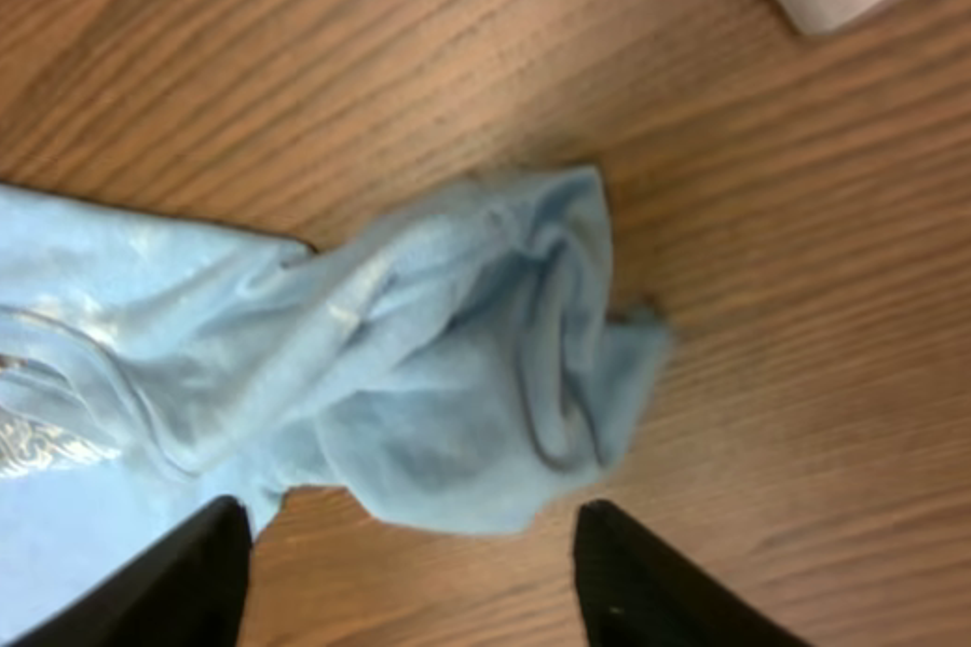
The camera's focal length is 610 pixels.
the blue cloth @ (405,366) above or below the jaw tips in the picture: above
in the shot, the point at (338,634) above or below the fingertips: below
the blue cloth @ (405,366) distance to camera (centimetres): 22
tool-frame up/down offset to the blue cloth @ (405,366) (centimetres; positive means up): -4
